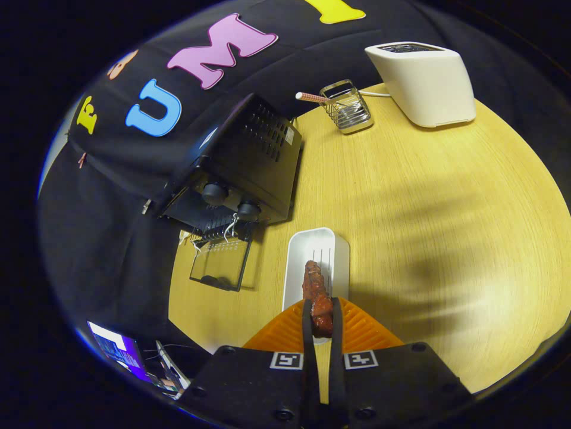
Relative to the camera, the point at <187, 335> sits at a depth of 0.433 m.
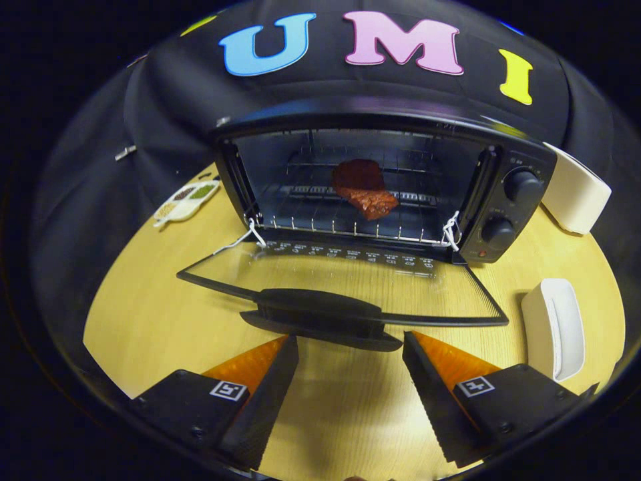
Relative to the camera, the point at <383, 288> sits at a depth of 0.228 m.
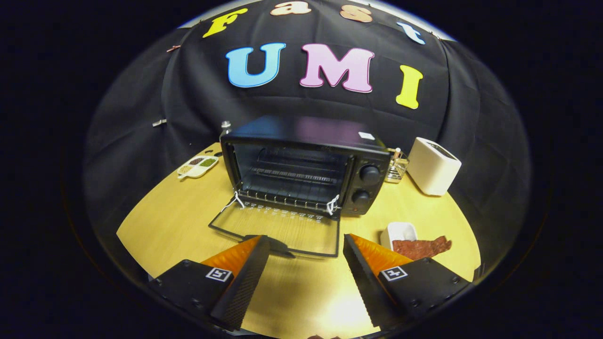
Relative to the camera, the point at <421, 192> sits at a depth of 0.439 m.
